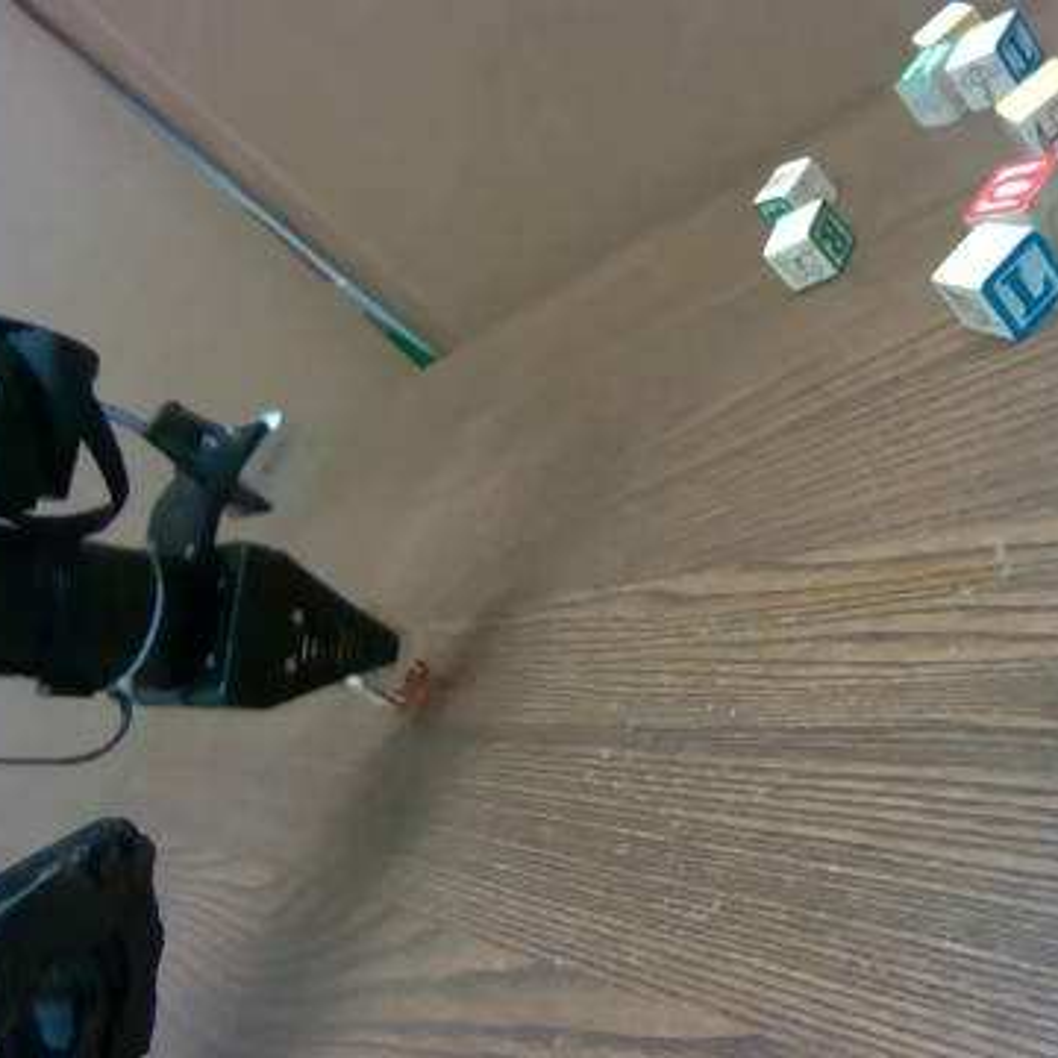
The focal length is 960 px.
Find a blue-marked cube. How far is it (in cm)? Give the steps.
Location: (1000, 280)
Opposite edges: (963, 240), (1042, 319)
Span in the image = √((1042 - 963)² + (319 - 240)²) = 112 px
Actual span ≈ 4.1 cm
Distance from the camera = focal length · actual span / span in the image = 960 · 4.1 / 112 = 35.1 cm
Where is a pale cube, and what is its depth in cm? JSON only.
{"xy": [1053, 113], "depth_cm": 38.5}
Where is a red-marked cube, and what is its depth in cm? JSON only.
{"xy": [1033, 195], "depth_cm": 34.9}
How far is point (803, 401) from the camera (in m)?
0.434
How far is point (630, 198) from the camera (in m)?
0.779
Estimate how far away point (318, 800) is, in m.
0.540
